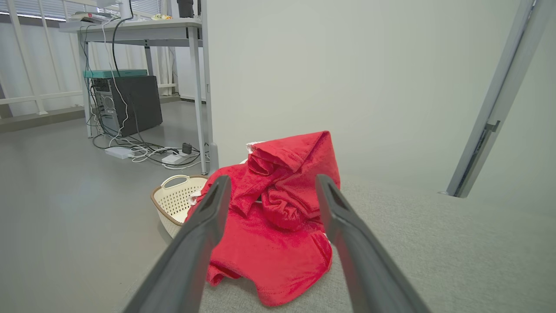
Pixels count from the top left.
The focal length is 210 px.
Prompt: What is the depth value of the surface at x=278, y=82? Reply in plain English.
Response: The surface at x=278, y=82 lies at roughly 81 centimetres from the camera.

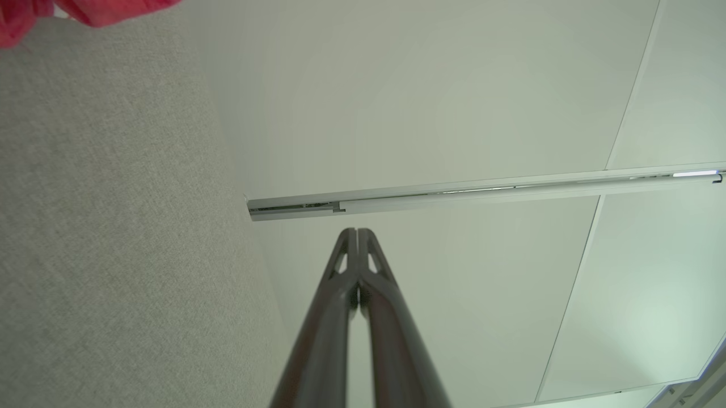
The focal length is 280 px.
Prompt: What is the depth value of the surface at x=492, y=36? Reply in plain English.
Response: The surface at x=492, y=36 lies at roughly 61 centimetres from the camera.

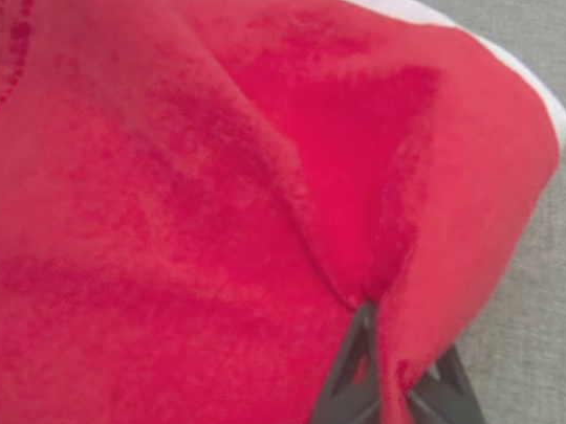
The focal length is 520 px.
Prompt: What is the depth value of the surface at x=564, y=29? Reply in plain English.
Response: The surface at x=564, y=29 lies at roughly 20 centimetres from the camera.

